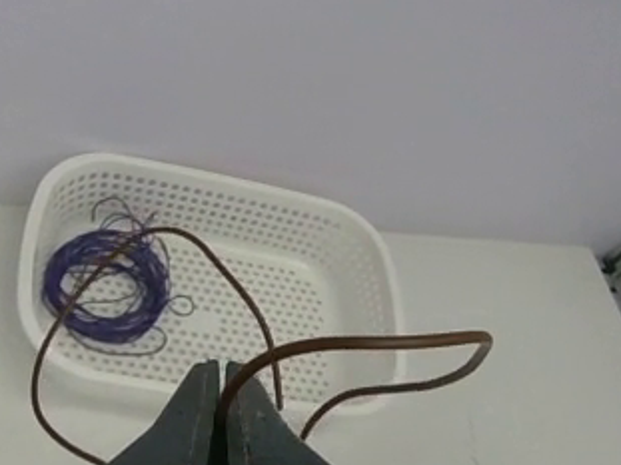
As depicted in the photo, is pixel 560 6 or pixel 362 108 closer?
pixel 560 6

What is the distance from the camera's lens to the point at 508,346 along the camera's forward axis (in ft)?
3.023

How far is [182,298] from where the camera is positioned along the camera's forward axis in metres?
0.776

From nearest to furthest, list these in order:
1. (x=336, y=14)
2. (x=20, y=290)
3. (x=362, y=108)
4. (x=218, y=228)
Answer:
(x=20, y=290)
(x=336, y=14)
(x=362, y=108)
(x=218, y=228)

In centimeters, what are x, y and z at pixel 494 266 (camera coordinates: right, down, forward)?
(22.4, 4.3, 99.5)

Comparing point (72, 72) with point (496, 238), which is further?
point (496, 238)

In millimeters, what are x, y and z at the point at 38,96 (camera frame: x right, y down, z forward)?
(-234, -117, 664)

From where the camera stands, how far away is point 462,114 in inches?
31.83

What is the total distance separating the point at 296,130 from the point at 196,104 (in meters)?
0.108

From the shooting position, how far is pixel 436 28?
0.706m

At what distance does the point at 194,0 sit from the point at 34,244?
9.44 inches

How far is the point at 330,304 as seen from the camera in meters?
0.842

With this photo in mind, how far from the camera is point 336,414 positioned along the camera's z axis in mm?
729

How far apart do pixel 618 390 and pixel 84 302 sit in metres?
0.630

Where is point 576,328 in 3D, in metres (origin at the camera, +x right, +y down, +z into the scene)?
(0.322, 0.119, 0.987)

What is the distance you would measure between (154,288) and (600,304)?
587 millimetres

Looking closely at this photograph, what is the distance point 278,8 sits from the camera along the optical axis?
648 mm

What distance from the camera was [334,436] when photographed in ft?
2.484

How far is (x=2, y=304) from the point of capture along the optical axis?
697mm

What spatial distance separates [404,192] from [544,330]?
246mm

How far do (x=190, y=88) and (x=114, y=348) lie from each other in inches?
9.73

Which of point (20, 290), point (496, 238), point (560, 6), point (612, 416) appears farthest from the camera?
point (496, 238)

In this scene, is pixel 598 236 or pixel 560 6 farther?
pixel 598 236
